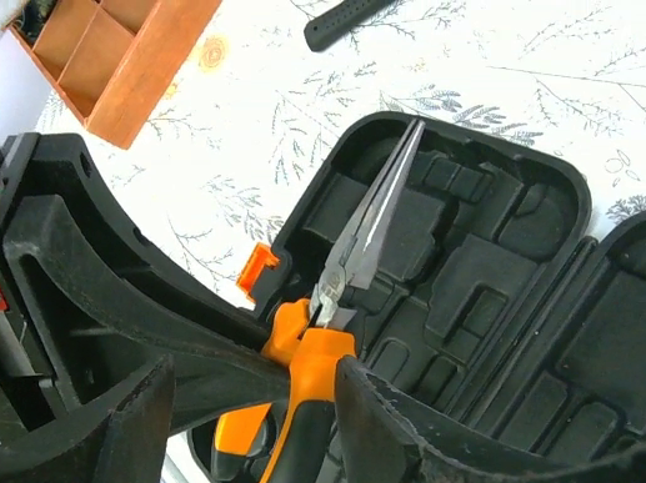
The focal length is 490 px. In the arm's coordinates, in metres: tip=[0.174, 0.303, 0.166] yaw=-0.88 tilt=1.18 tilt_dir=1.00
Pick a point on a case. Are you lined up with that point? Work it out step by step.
Case: at (507, 318)
Spot straight below the gripper: (295, 370)
Gap right in the image ≈ 0.050 m
Gap up in the image ≈ 0.027 m
Image right, in the arm's axes = (cos(yaw), sin(yaw)) = (cos(-0.88), sin(-0.88)) = (0.637, -0.771)
Image up, in the arm's axes = (-sin(yaw), cos(yaw)) = (0.771, 0.637)
Move = gap right × image right + gap up × image up = 0.050 × (0.637, -0.771) + 0.027 × (0.771, 0.637) = (0.053, -0.021) m
New position = tip + move = (0.174, 0.303) + (0.053, -0.021) = (0.227, 0.282) m
Length of the move = √(0.053² + (-0.021)²) = 0.057 m
Lined up (within 0.02 m)? 0.057 ≥ 0.02, so no
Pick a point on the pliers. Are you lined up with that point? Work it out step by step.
Pliers: at (310, 340)
Spot straight below the gripper: (295, 370)
Gap right in the image ≈ 0.006 m
Gap up in the image ≈ 0.011 m
Image right, in the arm's axes = (cos(yaw), sin(yaw)) = (cos(-0.88), sin(-0.88)) = (0.637, -0.771)
Image up, in the arm's axes = (-sin(yaw), cos(yaw)) = (0.771, 0.637)
Move = gap right × image right + gap up × image up = 0.006 × (0.637, -0.771) + 0.011 × (0.771, 0.637) = (0.012, 0.002) m
New position = tip + move = (0.174, 0.303) + (0.012, 0.002) = (0.186, 0.305) m
Length of the move = √(0.012² + 0.002²) = 0.012 m
Lined up (within 0.02 m)? 0.012 < 0.02, so yes
